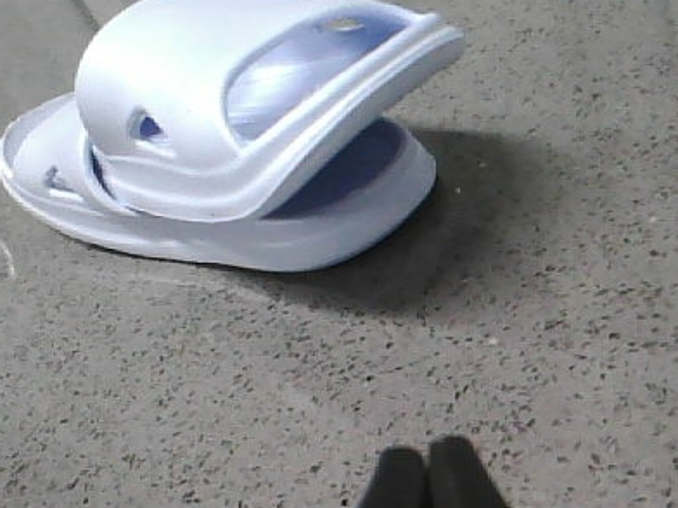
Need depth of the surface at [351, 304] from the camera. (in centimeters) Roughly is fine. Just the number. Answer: 29
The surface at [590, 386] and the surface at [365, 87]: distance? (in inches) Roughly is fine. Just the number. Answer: 4
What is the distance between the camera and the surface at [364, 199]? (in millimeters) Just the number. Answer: 295
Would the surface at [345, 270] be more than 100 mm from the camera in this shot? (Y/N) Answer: Y
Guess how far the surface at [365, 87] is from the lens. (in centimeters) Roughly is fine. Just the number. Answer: 24
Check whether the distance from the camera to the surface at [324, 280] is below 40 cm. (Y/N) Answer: Y
